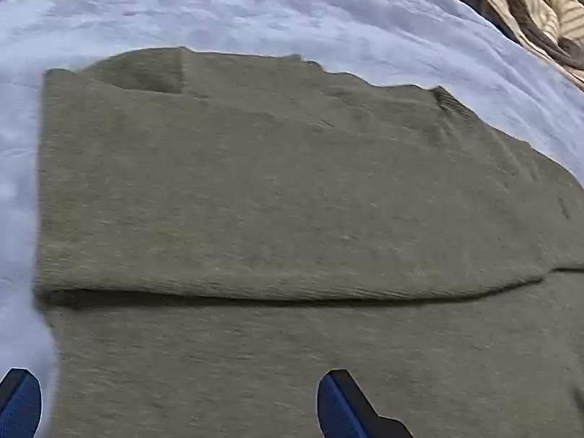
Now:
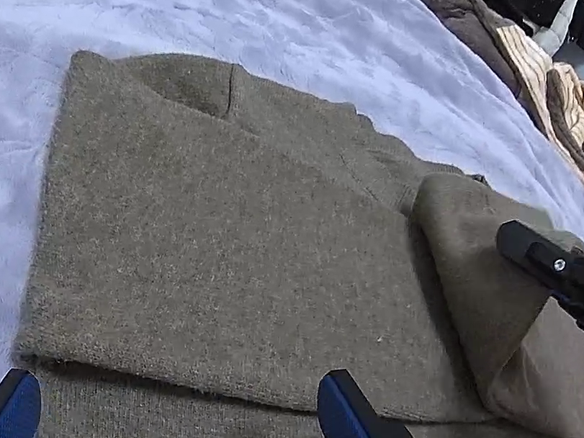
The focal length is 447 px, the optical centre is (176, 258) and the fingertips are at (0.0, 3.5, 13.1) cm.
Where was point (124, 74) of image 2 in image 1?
[87, 79]
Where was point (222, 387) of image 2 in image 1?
[197, 289]
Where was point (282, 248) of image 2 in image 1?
[242, 180]
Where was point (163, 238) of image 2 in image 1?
[136, 192]
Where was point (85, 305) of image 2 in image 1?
[80, 249]
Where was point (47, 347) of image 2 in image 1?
[54, 281]
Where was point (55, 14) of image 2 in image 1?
[26, 47]
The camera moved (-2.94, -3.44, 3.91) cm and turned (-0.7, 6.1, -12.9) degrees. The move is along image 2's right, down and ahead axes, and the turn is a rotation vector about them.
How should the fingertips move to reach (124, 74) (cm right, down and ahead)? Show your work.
Same point in image 1: (87, 79)
Lens distortion: significant, but it mostly cancels in the depth
Without the rotation = (87, 79) rotated by (0.7, -6.1, 12.9) degrees = (81, 47)
Shift in x = 81 - 124 = -43 px
Pixels from centre = 81 - 176 = -95 px
Depth = (focal length * move right - pixels from centre * move ahead) / shift = (447 * (-2.94) - (-95) * 3.91) / (-43) = (-1314.18 - (-371.45)) / (-43) = -942.73 / (-43) = 21.9 cm
Right of the camera ~ -2.7 cm
Down from the camera ~ -9.6 cm
Offset = (right, down, depth) - fingertips = (-2.7, -9.6, 21.9) - (0.0, 3.5, 13.1) = (-2.7, -13.1, 8.8) cm
Would closing now pinch that exact spot? no
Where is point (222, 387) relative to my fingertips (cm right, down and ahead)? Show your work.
Same point in image 1: (197, 289)
Lens distortion: small
Without the rotation = (197, 289) rotated by (0.7, -6.1, 12.9) degrees = (143, 282)
Shift in y = 282 - 387 = -105 px
Pixels from centre = 282 - 258 = 24 px
Depth = (focal length * move down - pixels from centre * move ahead) / shift = (447 * (-3.44) - 24 * 3.91) / (-105) = (-1537.68 - 93.84) / (-105) = -1631.52 / (-105) = 15.5 cm
Right of the camera ~ 1.6 cm
Down from the camera ~ 4.7 cm
Offset = (right, down, depth) - fingertips = (1.6, 4.7, 15.5) - (0.0, 3.5, 13.1) = (1.6, 1.2, 2.4) cm
Would closing now pinch that exact spot? no
